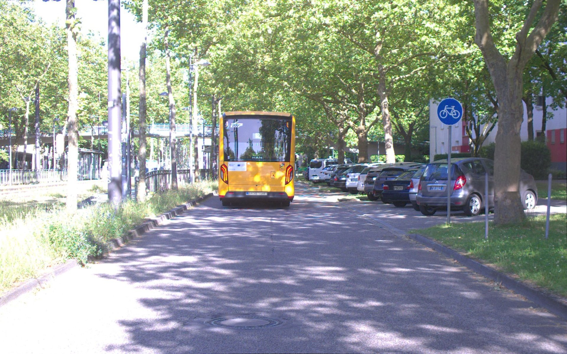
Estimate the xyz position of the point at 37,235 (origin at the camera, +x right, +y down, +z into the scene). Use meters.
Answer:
(-3.25, 0.82, 13.49)

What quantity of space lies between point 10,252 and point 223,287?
2.63 meters

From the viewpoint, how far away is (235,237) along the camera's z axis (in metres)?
19.8

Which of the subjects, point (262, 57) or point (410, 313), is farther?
point (262, 57)

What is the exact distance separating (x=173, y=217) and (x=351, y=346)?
17.8 metres

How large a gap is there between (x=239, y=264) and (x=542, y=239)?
5.05 metres

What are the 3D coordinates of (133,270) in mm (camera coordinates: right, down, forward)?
(-2002, 1302, 13719)

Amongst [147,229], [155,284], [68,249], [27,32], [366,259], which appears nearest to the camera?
[155,284]

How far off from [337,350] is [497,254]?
6645 millimetres

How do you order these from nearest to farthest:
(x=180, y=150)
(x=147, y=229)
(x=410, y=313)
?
(x=410, y=313) < (x=147, y=229) < (x=180, y=150)

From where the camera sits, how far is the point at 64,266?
12969mm

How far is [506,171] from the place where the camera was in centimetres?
1674

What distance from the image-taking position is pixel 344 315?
993cm

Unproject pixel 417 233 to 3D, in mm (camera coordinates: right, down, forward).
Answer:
(2760, 1214, 20607)

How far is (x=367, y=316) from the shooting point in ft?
32.4

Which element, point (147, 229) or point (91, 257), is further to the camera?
point (147, 229)

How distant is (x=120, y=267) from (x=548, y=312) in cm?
627

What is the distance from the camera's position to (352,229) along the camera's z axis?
2221 centimetres

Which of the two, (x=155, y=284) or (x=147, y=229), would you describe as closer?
(x=155, y=284)

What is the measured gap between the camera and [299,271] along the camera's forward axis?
13.7 metres

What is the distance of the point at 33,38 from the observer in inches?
2061

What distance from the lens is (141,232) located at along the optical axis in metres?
19.9

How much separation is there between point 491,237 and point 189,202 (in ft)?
57.8
